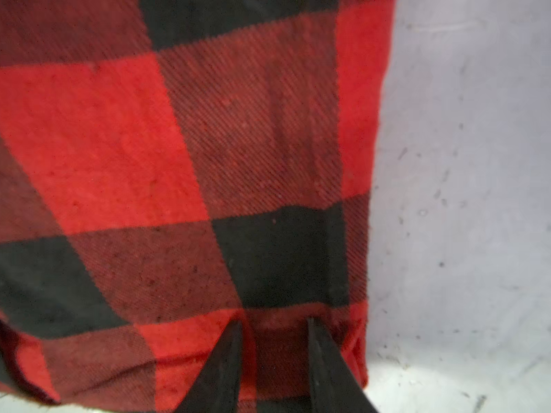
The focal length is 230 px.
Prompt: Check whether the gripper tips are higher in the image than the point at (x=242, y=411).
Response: Yes.

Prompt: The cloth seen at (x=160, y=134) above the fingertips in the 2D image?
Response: Yes.

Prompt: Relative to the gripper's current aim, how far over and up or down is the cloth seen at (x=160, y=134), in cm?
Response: Move the gripper 3 centimeters to the left and 7 centimeters up.

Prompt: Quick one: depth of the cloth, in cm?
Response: 7 centimeters.

